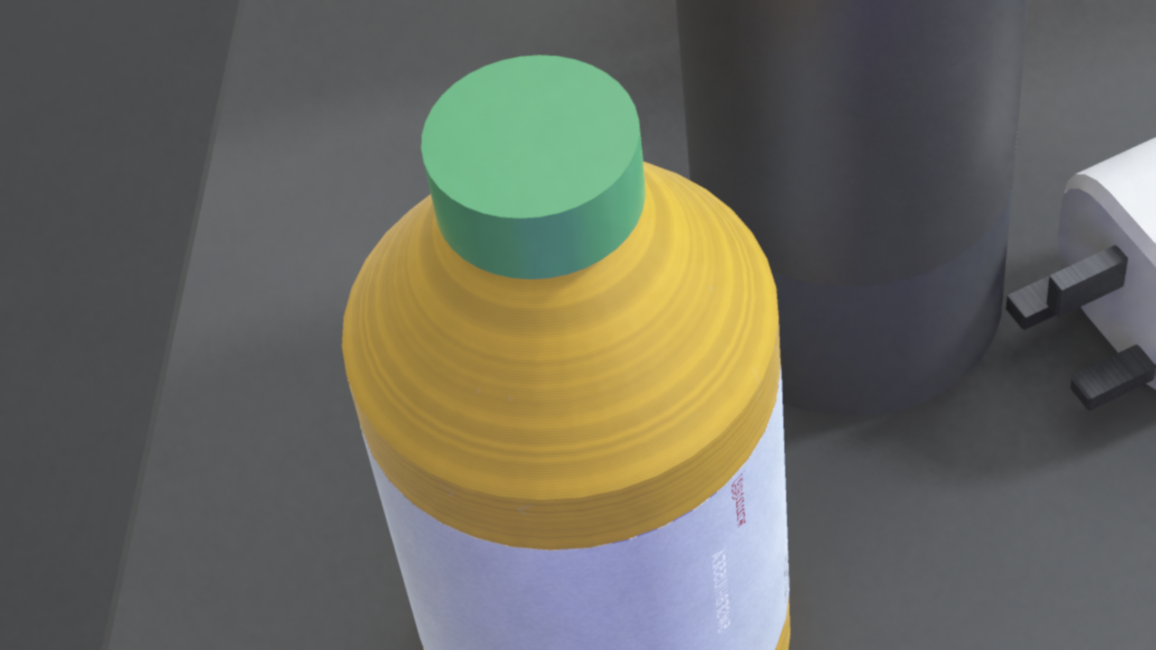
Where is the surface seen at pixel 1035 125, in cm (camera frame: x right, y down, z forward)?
(9.6, -4.2, 49.1)

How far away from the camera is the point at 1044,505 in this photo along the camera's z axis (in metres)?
0.434

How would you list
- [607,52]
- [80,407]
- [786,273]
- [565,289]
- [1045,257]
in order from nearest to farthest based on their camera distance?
[565,289], [786,273], [1045,257], [607,52], [80,407]

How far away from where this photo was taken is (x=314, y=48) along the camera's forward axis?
0.524 m

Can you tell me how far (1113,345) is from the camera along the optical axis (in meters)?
0.451

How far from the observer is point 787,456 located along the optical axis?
17.53 inches

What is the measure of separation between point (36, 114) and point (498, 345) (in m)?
1.499

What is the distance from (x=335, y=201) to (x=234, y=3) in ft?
4.461

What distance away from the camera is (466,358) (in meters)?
0.331

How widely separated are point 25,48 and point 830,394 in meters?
1.462

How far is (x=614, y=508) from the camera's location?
1.103ft

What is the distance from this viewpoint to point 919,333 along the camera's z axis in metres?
0.432

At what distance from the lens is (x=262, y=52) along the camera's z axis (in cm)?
52.5

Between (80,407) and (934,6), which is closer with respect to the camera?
(934,6)

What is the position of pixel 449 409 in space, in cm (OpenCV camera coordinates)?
(-1.8, 1.2, 33.4)

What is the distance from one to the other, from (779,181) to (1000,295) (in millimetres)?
71

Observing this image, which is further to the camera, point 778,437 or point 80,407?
point 80,407

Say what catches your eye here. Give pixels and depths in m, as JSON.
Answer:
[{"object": "bottle", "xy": [572, 384], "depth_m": 0.328}]
